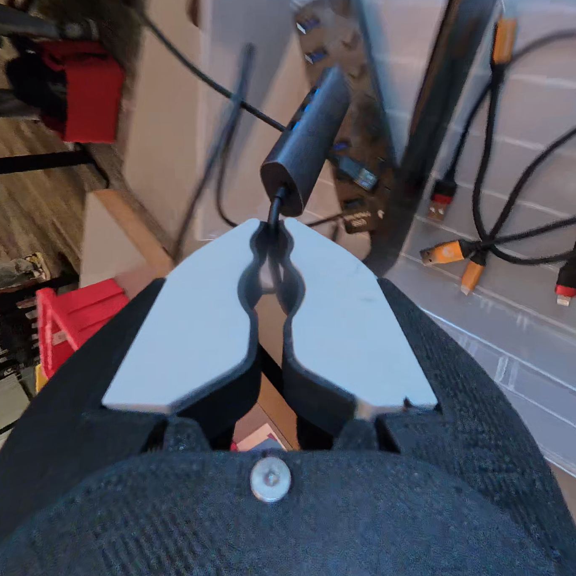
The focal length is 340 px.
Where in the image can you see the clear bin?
(551, 381)

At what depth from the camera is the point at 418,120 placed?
0.555ft

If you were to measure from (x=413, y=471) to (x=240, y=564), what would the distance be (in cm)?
2.7

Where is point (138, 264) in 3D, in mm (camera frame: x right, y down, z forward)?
(-216, -41, 475)

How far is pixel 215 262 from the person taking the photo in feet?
0.33

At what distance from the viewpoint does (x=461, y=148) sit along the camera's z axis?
8.93 inches

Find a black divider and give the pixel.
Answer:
(450, 87)

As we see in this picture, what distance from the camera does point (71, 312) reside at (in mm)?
479

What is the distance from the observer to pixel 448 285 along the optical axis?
0.28 meters

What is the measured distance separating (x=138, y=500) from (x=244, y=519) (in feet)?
0.05

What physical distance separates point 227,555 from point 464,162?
0.853ft

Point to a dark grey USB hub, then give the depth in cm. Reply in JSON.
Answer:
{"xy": [306, 140], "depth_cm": 13.5}

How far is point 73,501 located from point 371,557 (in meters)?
0.04

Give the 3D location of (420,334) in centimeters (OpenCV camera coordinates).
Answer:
(3.0, 0.9, 8.2)

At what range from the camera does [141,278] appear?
0.48 meters

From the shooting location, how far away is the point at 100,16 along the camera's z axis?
142.7cm

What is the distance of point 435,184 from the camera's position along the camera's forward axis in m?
0.24
